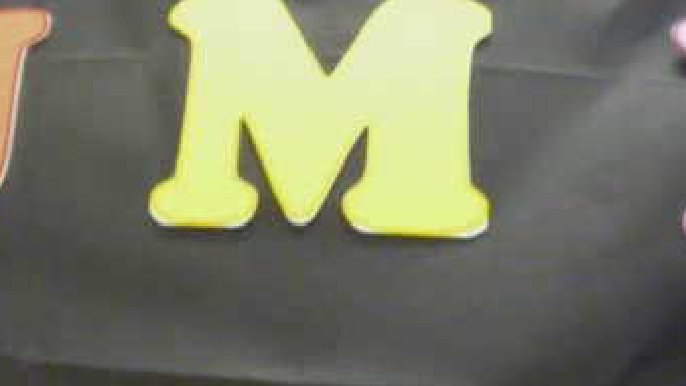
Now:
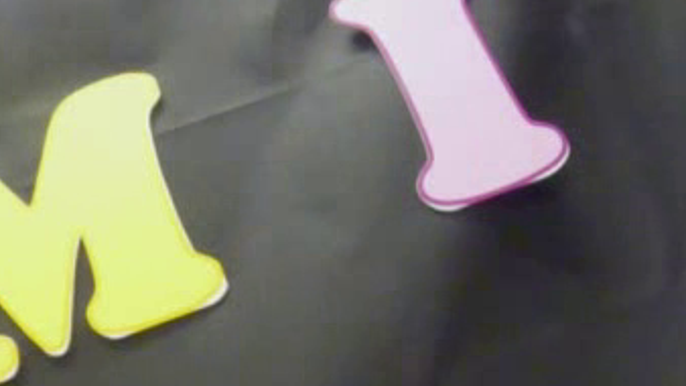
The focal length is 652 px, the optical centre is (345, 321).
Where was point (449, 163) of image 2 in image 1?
out of view
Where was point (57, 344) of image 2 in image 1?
[301, 213]
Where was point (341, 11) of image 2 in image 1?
[680, 33]
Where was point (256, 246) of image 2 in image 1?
[524, 204]
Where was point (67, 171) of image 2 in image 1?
[376, 60]
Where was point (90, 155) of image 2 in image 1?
[404, 55]
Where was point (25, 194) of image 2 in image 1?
[326, 63]
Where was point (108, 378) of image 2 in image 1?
[332, 264]
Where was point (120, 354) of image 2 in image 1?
[356, 246]
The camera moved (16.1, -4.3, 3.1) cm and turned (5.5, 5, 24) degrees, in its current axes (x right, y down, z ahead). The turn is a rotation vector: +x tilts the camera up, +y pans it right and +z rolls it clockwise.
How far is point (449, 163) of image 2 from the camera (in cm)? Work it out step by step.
Same point in image 1: out of view, so can't triangulate
Depth ~ 62.5 cm
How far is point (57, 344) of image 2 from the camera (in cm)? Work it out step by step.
Same point in image 1: (301, 213)
Lens distortion: too large to triangulate
Depth ~ 62.8 cm
